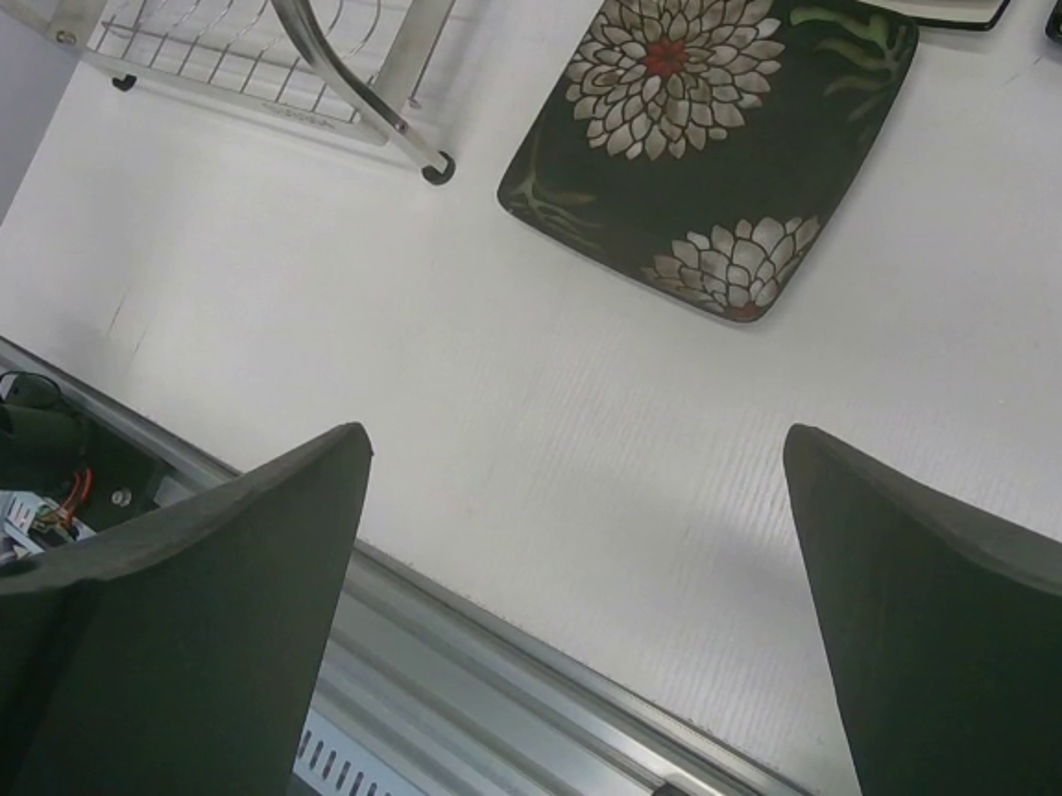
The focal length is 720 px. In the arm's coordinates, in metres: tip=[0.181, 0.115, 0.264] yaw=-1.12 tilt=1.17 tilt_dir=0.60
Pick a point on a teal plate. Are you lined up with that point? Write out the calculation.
Teal plate: pixel (699, 141)
Where the gripper would land if it went straight down: (742, 511)
Offset right in the picture ≈ -0.010 m
Offset up in the picture ≈ 0.216 m
Picture right, in the arm's axes = (cos(yaw), sin(yaw)) = (cos(-1.12), sin(-1.12)) = (0.436, -0.900)
Picture up, in the arm's axes = (-sin(yaw), cos(yaw)) = (0.900, 0.436)
Move = offset right × picture right + offset up × picture up = -0.010 × (0.436, -0.900) + 0.216 × (0.900, 0.436) = (0.190, 0.103) m
Goal = tip + move = (0.181, 0.115) + (0.190, 0.103) = (0.371, 0.218) m
Distance to move = √(0.190² + 0.103²) = 0.216 m
Lined up (within 0.02 m)? 0.216 ≥ 0.02, so no
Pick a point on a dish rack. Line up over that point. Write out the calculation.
Dish rack: pixel (301, 15)
Where the gripper would land if it went straight down: (742, 511)
Offset right in the picture ≈ -0.182 m
Offset up in the picture ≈ 0.243 m
Picture right, in the arm's axes = (cos(yaw), sin(yaw)) = (cos(-1.12), sin(-1.12)) = (0.436, -0.900)
Picture up, in the arm's axes = (-sin(yaw), cos(yaw)) = (0.900, 0.436)
Move = offset right × picture right + offset up × picture up = -0.182 × (0.436, -0.900) + 0.243 × (0.900, 0.436) = (0.139, 0.270) m
Goal = tip + move = (0.181, 0.115) + (0.139, 0.270) = (0.320, 0.385) m
Distance to move = √(0.139² + 0.270²) = 0.304 m
Already lined up (within 0.02 m)? 0.304 ≥ 0.02, so no
